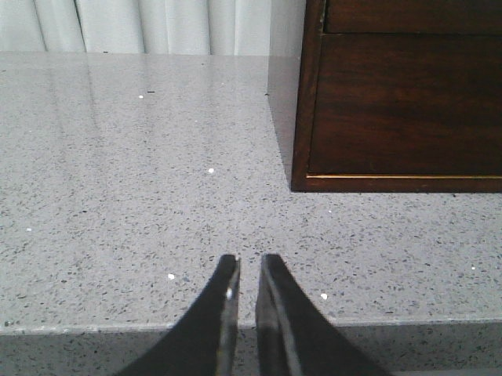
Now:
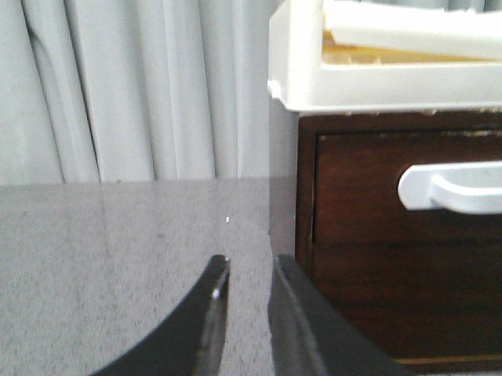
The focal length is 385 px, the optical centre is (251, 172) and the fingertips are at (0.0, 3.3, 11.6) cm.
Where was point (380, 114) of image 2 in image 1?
out of view
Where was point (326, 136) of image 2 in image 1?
out of view
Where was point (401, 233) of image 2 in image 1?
[427, 21]
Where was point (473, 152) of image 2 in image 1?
out of view
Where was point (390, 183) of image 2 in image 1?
out of view
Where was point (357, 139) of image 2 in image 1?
out of view
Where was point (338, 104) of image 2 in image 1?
out of view
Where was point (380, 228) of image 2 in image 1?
[404, 12]
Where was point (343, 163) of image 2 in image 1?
out of view
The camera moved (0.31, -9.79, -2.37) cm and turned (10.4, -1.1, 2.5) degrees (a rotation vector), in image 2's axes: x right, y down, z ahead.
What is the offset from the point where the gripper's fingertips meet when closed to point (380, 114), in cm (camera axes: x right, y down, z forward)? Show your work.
Same point in image 1: out of view, so can't triangulate
Depth by eye ~ 25.4 cm
Right of the camera = (x - centre x) * depth / focal length = (380 - 251) * 25.4 / 385 = 8.5 cm
Down from the camera = (y - centre y) * depth / focal length = (114 - 172) * 25.4 / 385 = -3.8 cm
From the fingertips = (right, down, depth) - fingertips = (8.5, -3.8, 25.4) - (0.0, 3.3, 11.6) = (8.5, -7.1, 13.8) cm
Between the fingers? no
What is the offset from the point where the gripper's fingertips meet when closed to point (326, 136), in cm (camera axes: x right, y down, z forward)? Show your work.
Same point in image 1: out of view, so can't triangulate
Depth by eye ~ 25.6 cm
Right of the camera = (x - centre x) * depth / focal length = (326 - 251) * 25.6 / 385 = 5.0 cm
Down from the camera = (y - centre y) * depth / focal length = (136 - 172) * 25.6 / 385 = -2.4 cm
From the fingertips = (right, down, depth) - fingertips = (5.0, -2.4, 25.6) - (0.0, 3.3, 11.6) = (5.0, -5.7, 14.0) cm
Between the fingers? no
